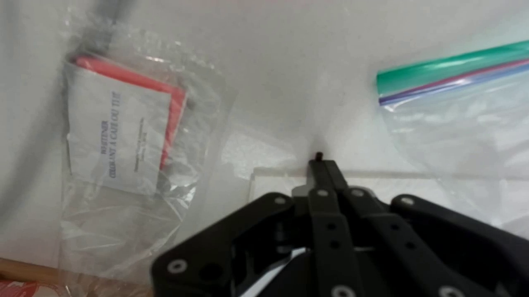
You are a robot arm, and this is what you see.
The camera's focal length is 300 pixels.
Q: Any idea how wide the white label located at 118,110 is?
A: approx. 4 centimeters
